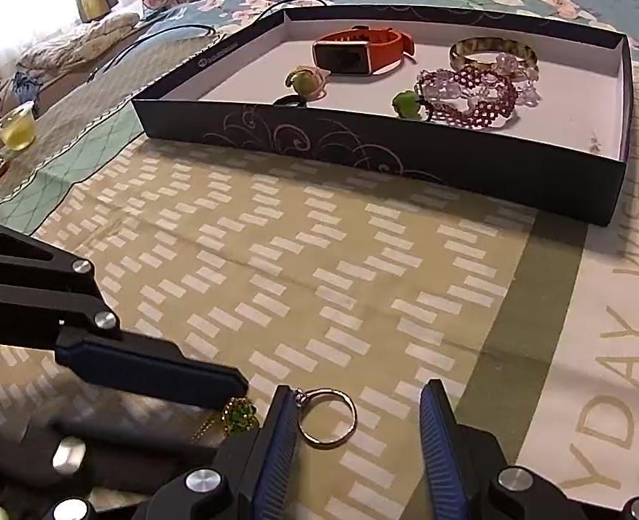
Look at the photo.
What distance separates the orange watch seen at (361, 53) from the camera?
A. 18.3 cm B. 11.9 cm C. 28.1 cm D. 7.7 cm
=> C. 28.1 cm
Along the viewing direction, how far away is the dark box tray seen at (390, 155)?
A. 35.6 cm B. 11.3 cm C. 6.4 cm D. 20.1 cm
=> D. 20.1 cm
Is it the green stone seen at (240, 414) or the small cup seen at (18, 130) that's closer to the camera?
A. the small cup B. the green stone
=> B. the green stone
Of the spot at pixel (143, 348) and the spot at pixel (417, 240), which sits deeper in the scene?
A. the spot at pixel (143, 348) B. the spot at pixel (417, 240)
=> B. the spot at pixel (417, 240)
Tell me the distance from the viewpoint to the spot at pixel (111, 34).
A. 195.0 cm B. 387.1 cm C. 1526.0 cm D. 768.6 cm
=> A. 195.0 cm
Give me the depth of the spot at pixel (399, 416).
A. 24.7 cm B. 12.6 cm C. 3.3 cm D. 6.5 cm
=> B. 12.6 cm
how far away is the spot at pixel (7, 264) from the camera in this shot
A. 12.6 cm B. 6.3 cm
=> A. 12.6 cm
